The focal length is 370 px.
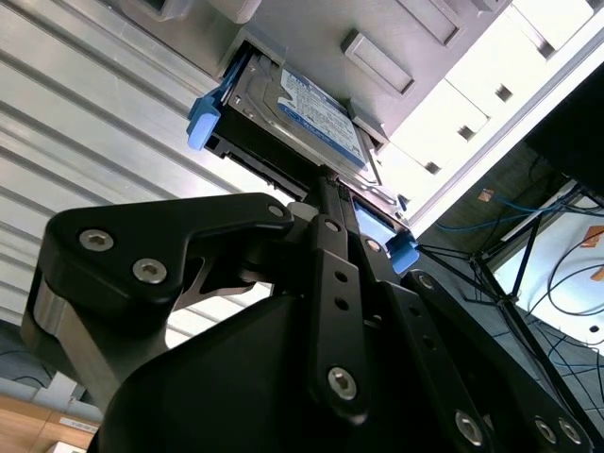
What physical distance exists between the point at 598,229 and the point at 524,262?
35.2 cm

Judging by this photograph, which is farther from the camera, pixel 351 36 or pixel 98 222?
pixel 351 36

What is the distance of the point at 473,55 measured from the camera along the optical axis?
28.0 centimetres

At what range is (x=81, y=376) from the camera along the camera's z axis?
0.236 ft

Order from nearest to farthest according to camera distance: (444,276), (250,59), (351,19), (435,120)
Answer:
(250,59) < (351,19) < (435,120) < (444,276)

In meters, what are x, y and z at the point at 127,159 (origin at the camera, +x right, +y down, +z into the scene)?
(-0.150, -0.056, 0.321)

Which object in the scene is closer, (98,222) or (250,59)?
(98,222)

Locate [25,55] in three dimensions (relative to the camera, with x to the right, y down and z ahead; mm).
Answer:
(-205, -125, 274)

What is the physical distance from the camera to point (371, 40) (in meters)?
0.265

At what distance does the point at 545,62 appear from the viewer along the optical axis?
0.934 feet

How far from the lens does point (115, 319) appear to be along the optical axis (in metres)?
0.070

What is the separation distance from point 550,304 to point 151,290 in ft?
5.635

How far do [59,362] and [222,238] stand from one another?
0.147ft

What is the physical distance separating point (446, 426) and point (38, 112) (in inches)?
13.97

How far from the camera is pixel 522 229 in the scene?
4.060 ft

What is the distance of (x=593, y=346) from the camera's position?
5.222ft

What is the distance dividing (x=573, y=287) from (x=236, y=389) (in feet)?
5.571

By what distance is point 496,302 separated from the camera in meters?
1.117

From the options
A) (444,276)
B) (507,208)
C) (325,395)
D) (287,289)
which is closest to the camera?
(325,395)

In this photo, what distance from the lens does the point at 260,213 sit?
107 mm

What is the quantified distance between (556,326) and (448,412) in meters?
1.813

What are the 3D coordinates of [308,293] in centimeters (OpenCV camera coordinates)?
(0.2, 1.6, 8.8)

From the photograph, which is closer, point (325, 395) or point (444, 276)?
point (325, 395)
